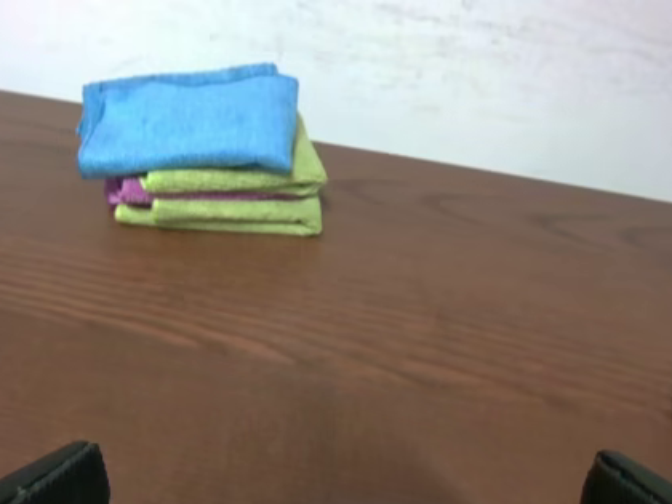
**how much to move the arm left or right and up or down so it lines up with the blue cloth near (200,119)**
Left by 0.111 meters, up by 0.013 meters

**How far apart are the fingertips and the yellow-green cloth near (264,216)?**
0.352 meters

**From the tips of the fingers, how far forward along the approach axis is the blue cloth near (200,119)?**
0.355 meters

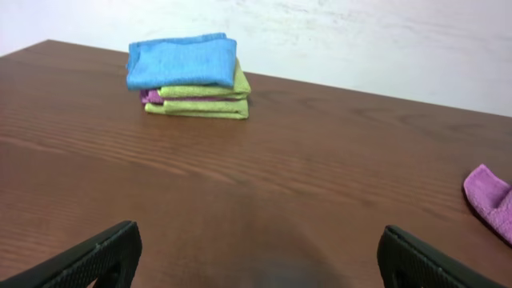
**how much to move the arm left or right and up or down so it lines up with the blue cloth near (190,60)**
Left by 0.106 meters, up by 0.011 meters

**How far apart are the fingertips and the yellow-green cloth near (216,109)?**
0.351 meters

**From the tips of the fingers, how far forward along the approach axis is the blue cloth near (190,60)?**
0.356 meters

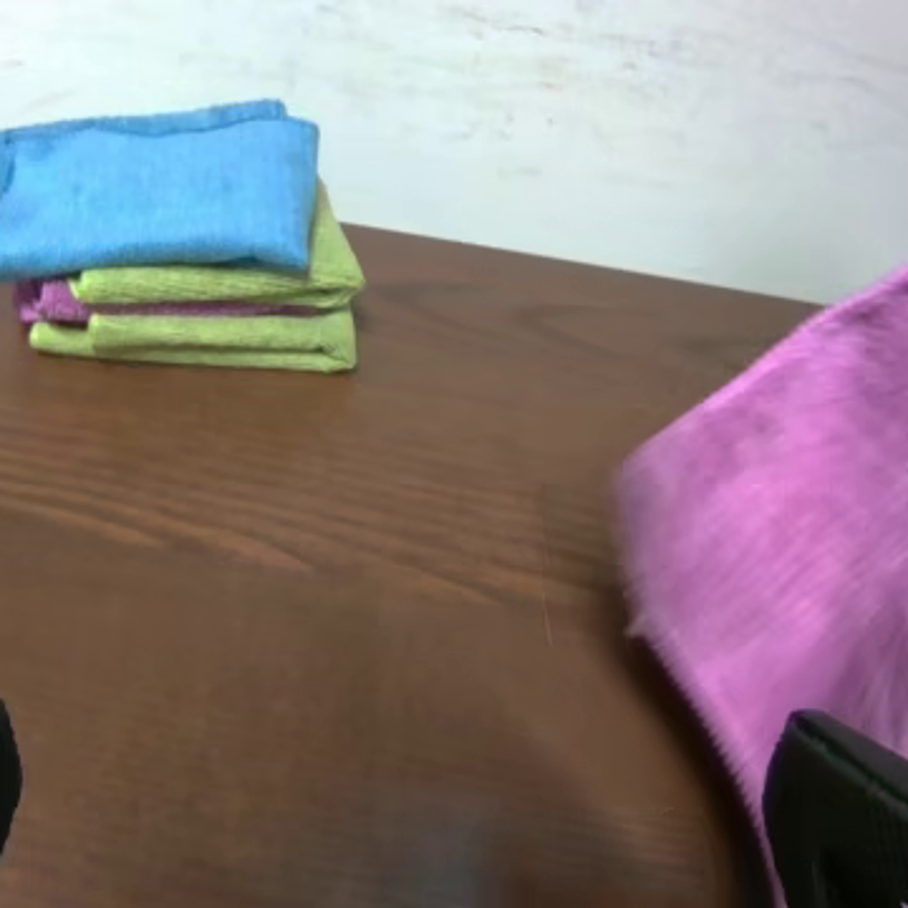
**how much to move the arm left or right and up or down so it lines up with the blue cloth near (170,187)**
Left by 0.108 meters, up by 0.013 meters

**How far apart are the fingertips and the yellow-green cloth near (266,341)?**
0.352 meters

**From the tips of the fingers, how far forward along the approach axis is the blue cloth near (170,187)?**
0.354 meters

